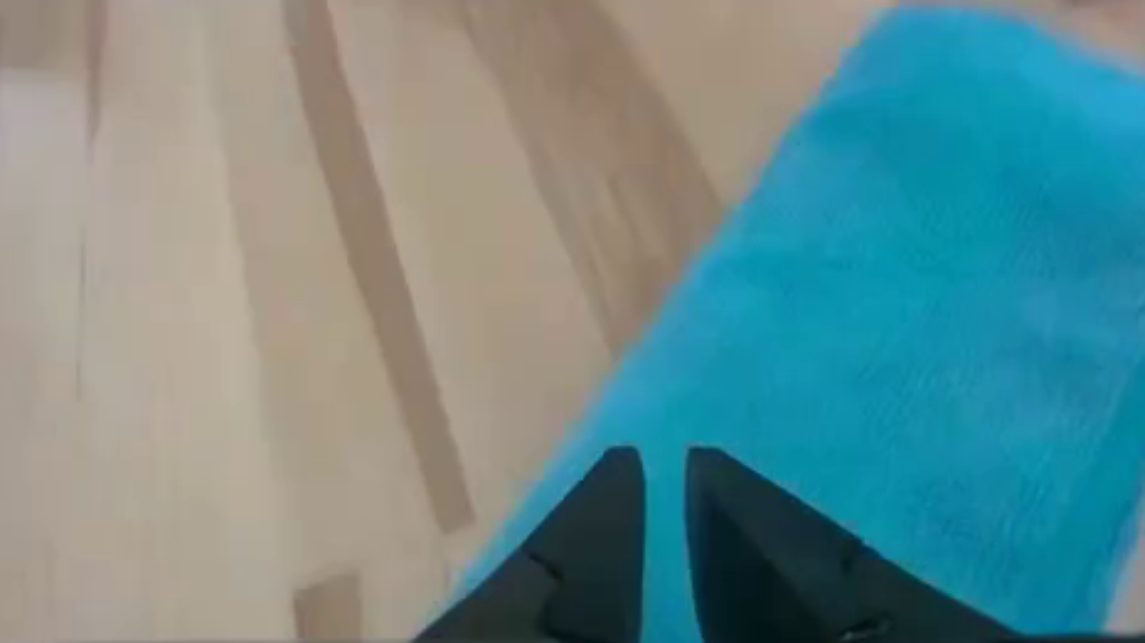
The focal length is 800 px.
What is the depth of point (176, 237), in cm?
23.6
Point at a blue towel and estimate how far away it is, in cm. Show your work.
Pixel: (919, 341)
Edge pixels: (693, 264), (1117, 573)
Size in the image = √((1117 - 693)² + (573 - 264)²) = 525 px
True size ≈ 10.8 cm
Depth = focal length · true size / size in the image = 800 · 10.8 / 525 = 16.5 cm
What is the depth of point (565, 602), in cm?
6.3
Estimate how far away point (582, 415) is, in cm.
19.2
